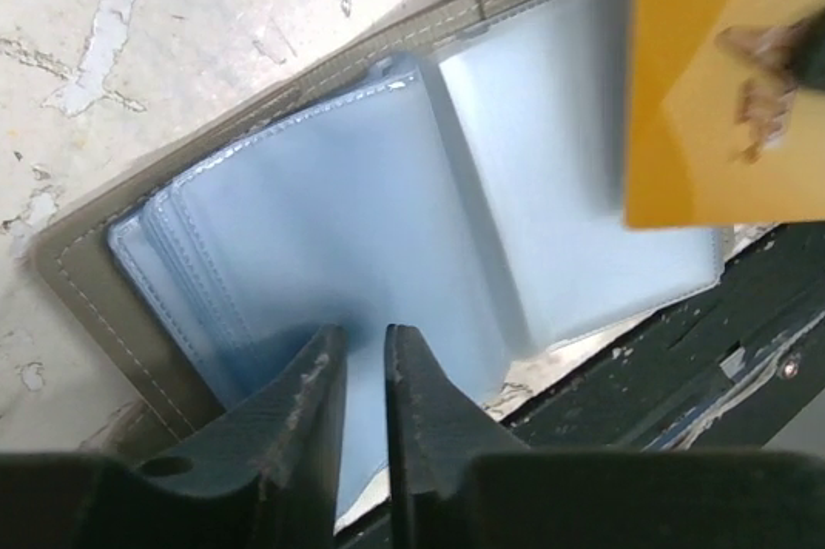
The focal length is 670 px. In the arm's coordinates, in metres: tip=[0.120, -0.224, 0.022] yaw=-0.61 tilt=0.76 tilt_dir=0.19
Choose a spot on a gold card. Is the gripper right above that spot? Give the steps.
Gold card: pixel (756, 150)
Spot straight below the gripper: (340, 318)
Gap right in the picture ~ 0.073 m
Gap up in the picture ~ 0.041 m
Picture right, in the arm's axes = (cos(yaw), sin(yaw)) = (cos(-0.61), sin(-0.61)) = (0.820, -0.573)
Picture up, in the arm's axes = (-sin(yaw), cos(yaw)) = (0.573, 0.820)
Move = gap right * picture right + gap up * picture up = 0.073 * (0.820, -0.573) + 0.041 * (0.573, 0.820) = (0.083, -0.008) m
Goal = tip + move = (0.120, -0.224) + (0.083, -0.008) = (0.203, -0.232) m
Length of the move = sqrt(0.083**2 + (-0.008)**2) = 0.083 m
Lined up (within 0.02 m)? 0.083 >= 0.02, so no
